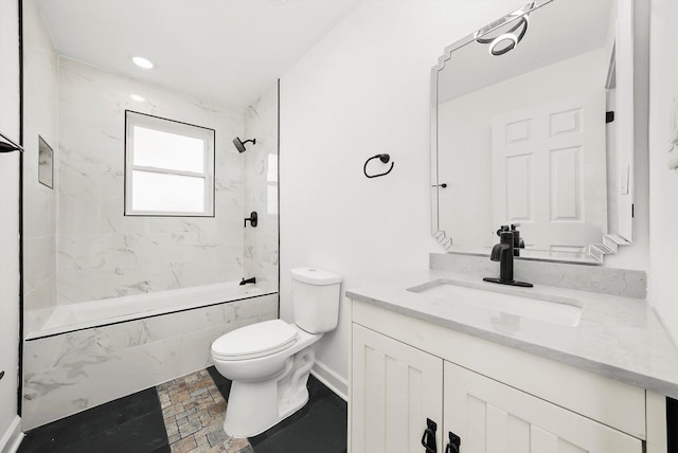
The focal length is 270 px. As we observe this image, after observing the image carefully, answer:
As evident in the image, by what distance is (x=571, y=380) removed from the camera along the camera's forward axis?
505 millimetres

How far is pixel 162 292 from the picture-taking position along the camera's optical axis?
8.57 feet

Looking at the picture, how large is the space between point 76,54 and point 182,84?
729 millimetres

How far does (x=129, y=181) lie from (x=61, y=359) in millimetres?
1544

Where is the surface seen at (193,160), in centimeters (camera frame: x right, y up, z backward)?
(-157, 72, -293)

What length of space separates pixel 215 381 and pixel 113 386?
1.97ft

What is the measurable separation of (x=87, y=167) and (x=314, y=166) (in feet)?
6.40

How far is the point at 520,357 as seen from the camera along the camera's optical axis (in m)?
0.57

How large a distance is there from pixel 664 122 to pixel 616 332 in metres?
0.52

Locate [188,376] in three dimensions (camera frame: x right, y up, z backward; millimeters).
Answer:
(-1108, -1101, -1991)

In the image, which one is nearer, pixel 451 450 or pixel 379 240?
pixel 451 450

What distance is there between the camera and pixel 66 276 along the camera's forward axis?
7.18 feet

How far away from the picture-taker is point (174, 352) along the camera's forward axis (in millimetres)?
1959

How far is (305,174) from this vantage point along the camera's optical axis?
211cm

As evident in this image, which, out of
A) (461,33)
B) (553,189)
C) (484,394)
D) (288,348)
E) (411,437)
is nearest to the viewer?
(484,394)

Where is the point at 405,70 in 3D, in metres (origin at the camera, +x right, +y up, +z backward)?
(0.35, 0.81, -1.41)

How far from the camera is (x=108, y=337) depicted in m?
1.74

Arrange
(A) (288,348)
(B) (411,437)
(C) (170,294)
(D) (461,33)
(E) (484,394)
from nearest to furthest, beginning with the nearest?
(E) (484,394) < (B) (411,437) < (D) (461,33) < (A) (288,348) < (C) (170,294)

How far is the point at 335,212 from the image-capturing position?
1.83 metres

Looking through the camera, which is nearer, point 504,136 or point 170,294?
point 504,136

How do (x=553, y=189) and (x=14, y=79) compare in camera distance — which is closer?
(x=553, y=189)

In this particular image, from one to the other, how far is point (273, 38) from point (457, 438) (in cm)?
241

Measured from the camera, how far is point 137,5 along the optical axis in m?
1.68
